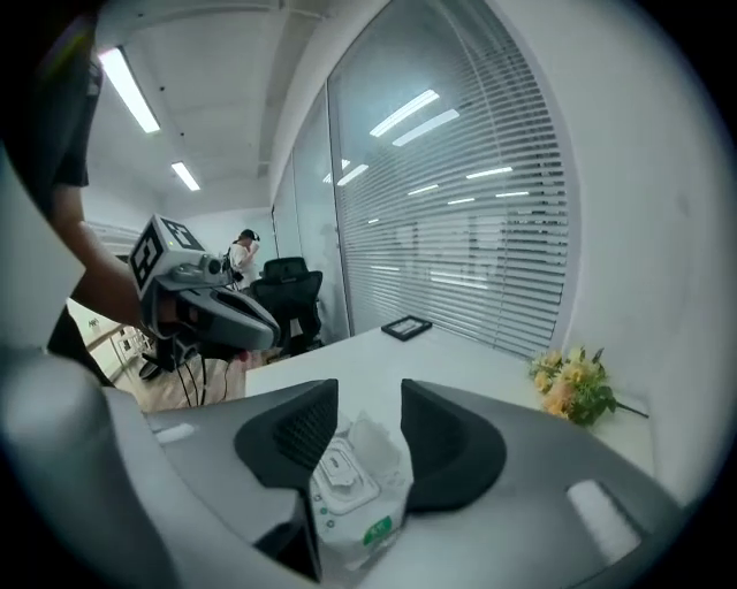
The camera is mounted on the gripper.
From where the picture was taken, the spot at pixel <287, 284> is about one hundred twenty-two centimetres away.
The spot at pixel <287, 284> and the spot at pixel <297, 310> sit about twenty-nine centimetres from each other.
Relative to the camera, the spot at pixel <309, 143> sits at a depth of one hundred thirty-three centimetres.
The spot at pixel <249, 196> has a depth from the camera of four hundred twenty-seven centimetres.
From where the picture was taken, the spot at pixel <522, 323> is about thirty-nine centimetres away.
